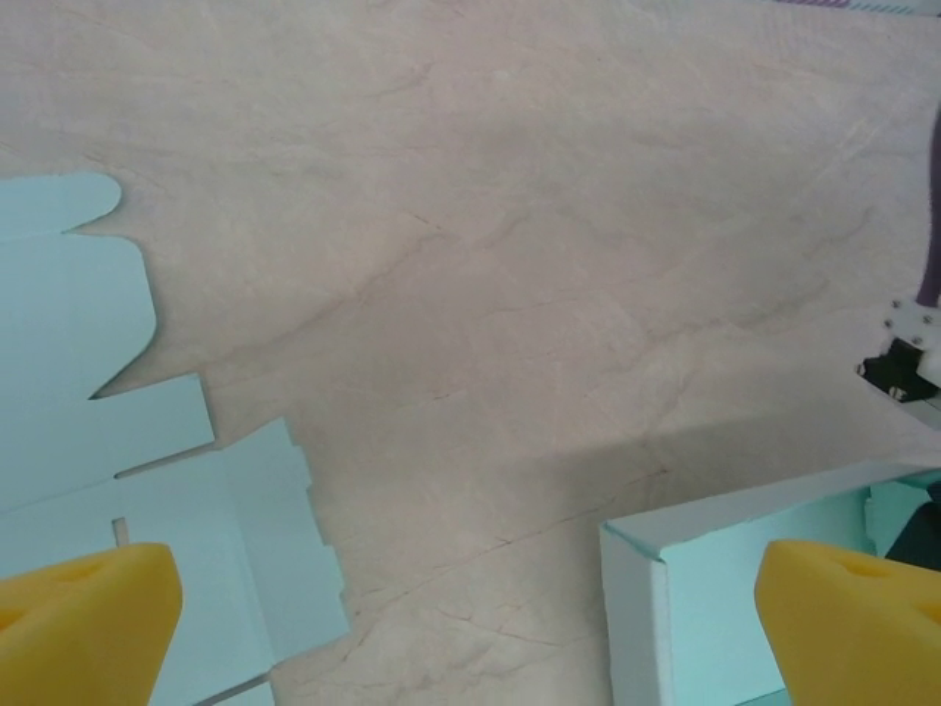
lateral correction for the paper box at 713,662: right
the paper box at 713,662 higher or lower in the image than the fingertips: lower
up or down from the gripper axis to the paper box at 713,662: down
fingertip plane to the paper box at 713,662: 10 cm
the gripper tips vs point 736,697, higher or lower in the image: higher
